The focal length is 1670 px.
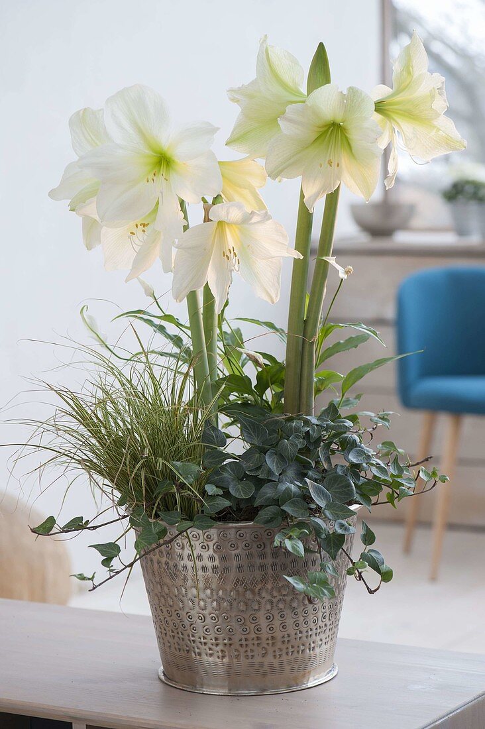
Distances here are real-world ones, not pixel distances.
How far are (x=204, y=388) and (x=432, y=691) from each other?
1.10 feet

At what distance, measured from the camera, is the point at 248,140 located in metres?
1.35

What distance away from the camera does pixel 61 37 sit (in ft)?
13.4

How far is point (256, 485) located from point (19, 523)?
1.12 metres

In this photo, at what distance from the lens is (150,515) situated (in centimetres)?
142

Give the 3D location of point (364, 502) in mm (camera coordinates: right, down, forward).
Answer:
(105, 118, 1434)

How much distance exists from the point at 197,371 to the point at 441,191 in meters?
5.50

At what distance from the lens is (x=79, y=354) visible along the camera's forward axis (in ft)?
13.0

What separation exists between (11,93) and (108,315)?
814 mm

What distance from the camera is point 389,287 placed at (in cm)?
612

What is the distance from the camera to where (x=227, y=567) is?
1375 millimetres

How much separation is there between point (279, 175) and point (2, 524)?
4.08 ft

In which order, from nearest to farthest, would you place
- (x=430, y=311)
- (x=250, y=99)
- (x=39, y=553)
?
(x=250, y=99), (x=39, y=553), (x=430, y=311)

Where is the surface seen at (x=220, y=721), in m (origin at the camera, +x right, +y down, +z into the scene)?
(-0.02, 0.28, 1.32)

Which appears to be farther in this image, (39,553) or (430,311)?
(430,311)

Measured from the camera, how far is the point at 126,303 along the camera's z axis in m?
4.52

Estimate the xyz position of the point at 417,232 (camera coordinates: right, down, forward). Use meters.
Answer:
(0.74, -0.55, 7.03)

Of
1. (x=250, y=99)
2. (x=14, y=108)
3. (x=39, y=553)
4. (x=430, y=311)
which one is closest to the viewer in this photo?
(x=250, y=99)

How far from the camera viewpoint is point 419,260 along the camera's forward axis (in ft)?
19.9

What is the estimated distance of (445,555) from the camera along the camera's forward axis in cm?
545

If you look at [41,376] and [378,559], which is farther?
[41,376]

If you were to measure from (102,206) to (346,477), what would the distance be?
305 mm

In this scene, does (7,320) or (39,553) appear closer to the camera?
(39,553)
